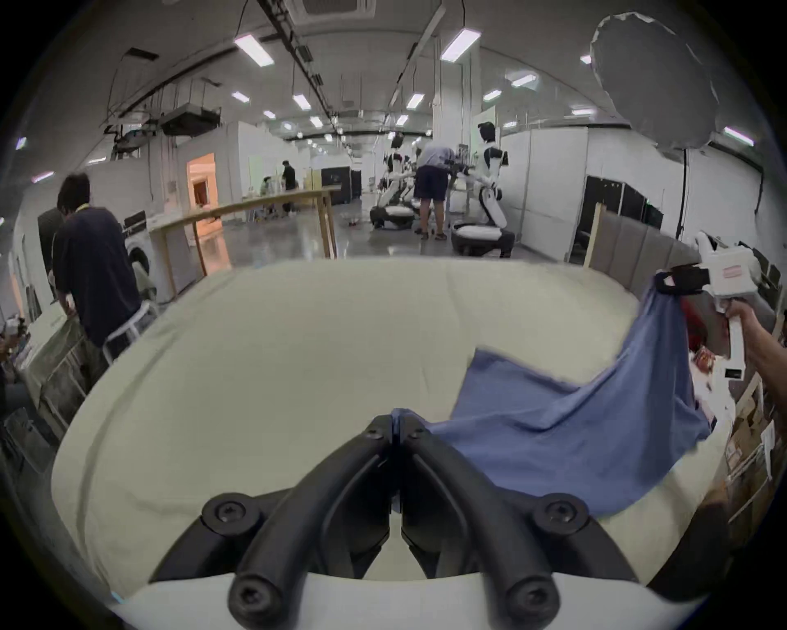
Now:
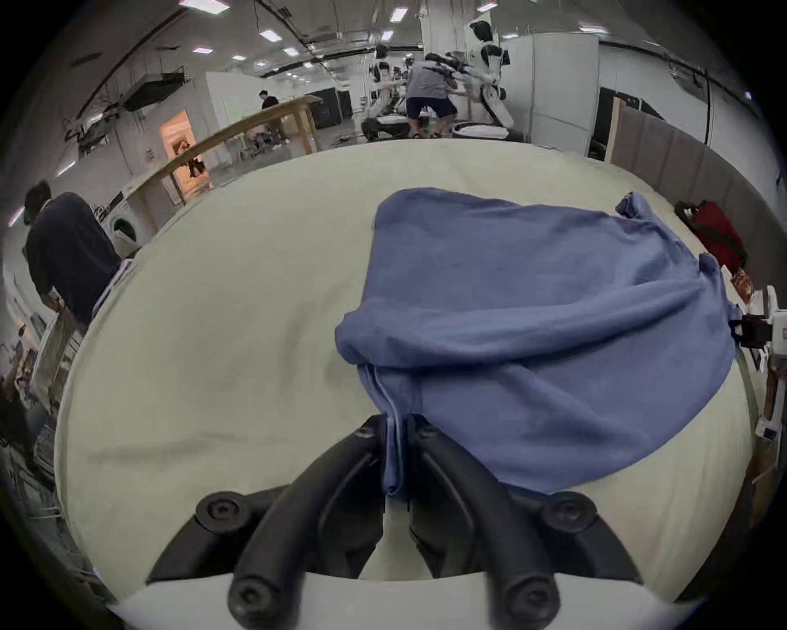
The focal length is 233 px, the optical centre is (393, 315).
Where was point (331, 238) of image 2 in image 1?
[376, 378]
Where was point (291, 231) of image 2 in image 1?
[342, 362]
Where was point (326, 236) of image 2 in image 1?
[371, 374]
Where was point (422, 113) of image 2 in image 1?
[425, 205]
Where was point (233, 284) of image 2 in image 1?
[305, 401]
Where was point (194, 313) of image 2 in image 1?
[272, 416]
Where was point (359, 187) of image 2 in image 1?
[387, 325]
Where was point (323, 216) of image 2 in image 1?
[365, 353]
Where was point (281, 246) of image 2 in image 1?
[338, 376]
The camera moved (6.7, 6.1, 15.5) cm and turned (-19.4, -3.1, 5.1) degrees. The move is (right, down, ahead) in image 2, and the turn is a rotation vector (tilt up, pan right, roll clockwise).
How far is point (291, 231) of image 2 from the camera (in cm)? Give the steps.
Same point in image 1: (342, 362)
Lens distortion: too large to triangulate
Depth by eye ≈ 28.0 cm
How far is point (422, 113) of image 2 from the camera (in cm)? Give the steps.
Same point in image 1: (425, 205)
Lens distortion: too large to triangulate
Depth by eye ≈ 209.0 cm
